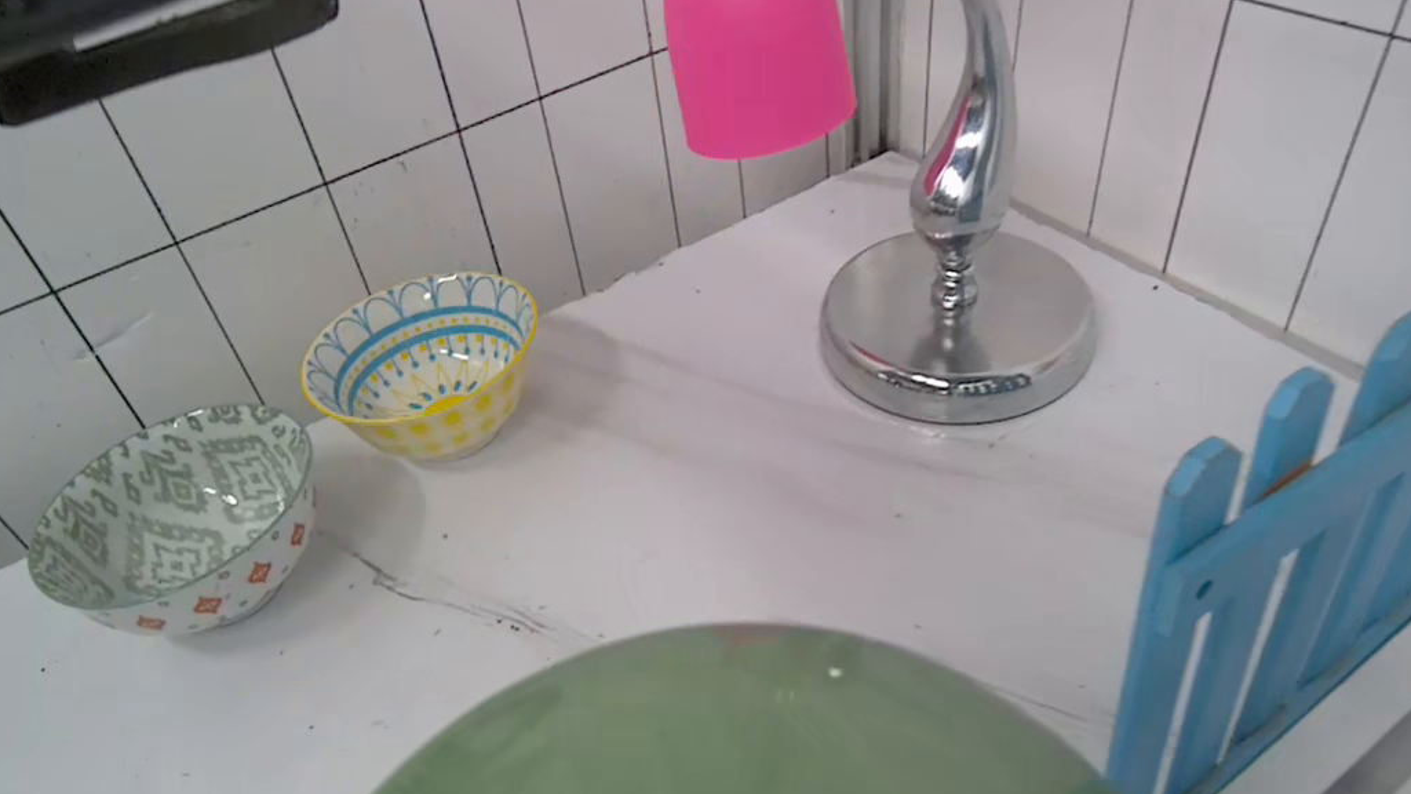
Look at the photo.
(1) Planning a pinch grasp: is the patterned bowl at pixel <167, 536> narrower than the 8 cm finger gap?
1. Yes
2. No
Solution: 2. No
(2) Tell me how far into the scene the patterned bowl at pixel <167, 536> sits, measured from the camera.
1. 45 cm
2. 22 cm
Solution: 1. 45 cm
